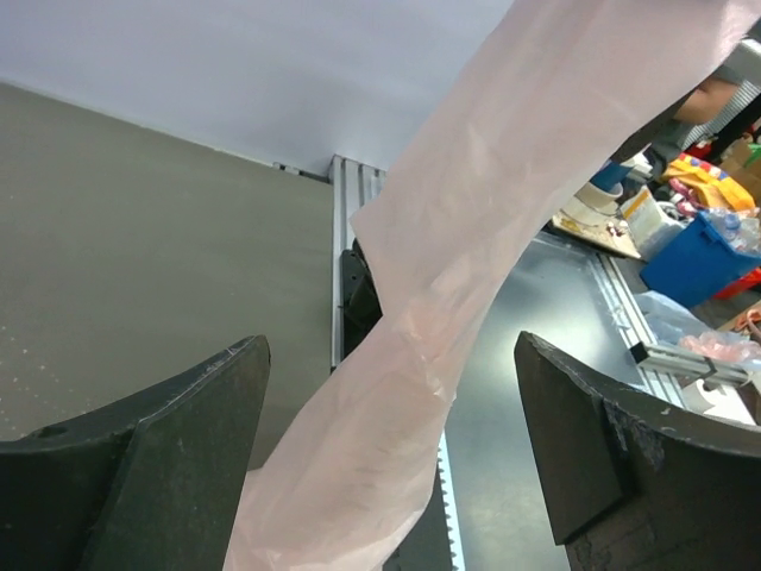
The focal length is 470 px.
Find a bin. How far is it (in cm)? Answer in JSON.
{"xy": [698, 264], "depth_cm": 249.8}
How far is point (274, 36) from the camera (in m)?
0.602
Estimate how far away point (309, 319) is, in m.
0.530
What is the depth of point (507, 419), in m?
0.556
